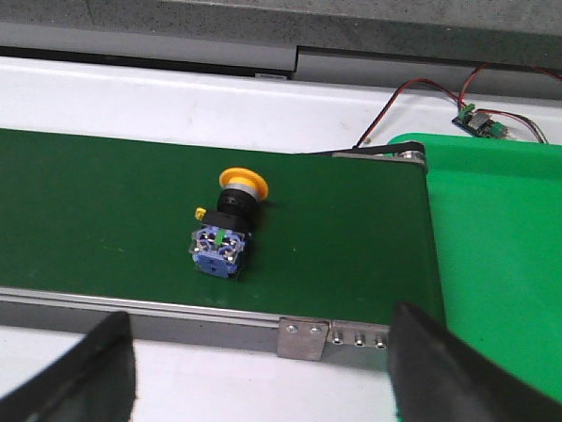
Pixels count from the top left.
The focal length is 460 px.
(1) Tell me if the green tray near (x=493, y=188) is further right than the fingers.
Solution: yep
(2) Advance the TCP 150 mm along its approach direction: would it remain short of the green tray near (x=493, y=188)?
Solution: yep
